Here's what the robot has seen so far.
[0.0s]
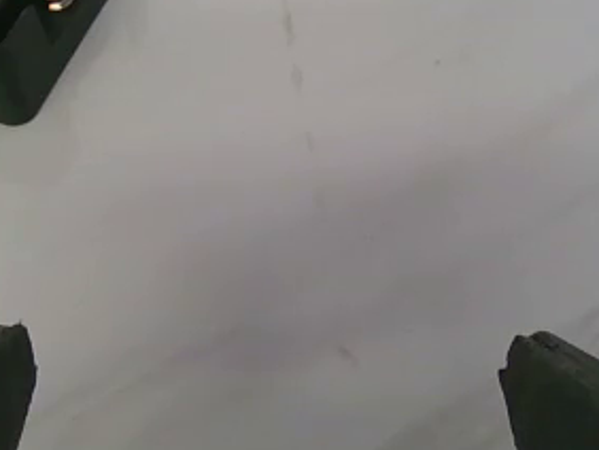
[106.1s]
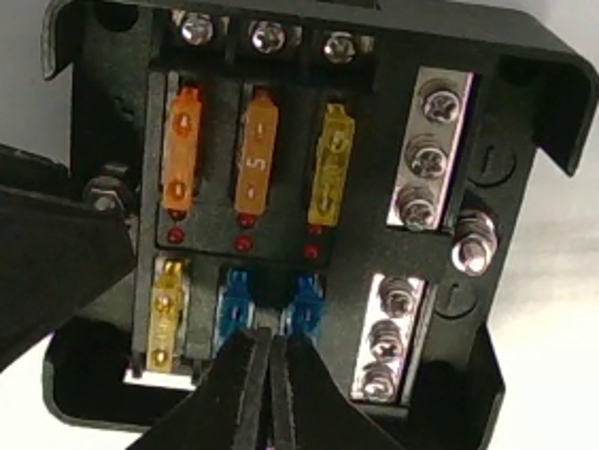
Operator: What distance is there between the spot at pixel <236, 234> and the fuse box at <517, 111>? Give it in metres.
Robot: I'd say 0.056 m.
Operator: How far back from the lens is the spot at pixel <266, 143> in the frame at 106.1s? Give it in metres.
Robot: 0.140 m, roughly.
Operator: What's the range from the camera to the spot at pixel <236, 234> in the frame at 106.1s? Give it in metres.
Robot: About 0.154 m from the camera.
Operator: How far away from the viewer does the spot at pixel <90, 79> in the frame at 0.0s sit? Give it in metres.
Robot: It's roughly 0.250 m from the lens.
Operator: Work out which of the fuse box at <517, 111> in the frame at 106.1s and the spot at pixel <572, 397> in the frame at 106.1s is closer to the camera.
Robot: Should be the fuse box at <517, 111> in the frame at 106.1s.
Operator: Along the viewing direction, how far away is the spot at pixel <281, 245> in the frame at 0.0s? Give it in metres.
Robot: I'd estimate 0.225 m.
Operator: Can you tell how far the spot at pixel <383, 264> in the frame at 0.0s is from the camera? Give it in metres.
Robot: Maybe 0.224 m.
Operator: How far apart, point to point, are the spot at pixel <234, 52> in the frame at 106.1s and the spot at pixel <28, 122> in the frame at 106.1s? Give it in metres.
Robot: Close to 0.053 m.
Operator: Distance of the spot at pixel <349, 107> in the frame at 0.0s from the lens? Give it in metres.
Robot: I'd estimate 0.250 m.
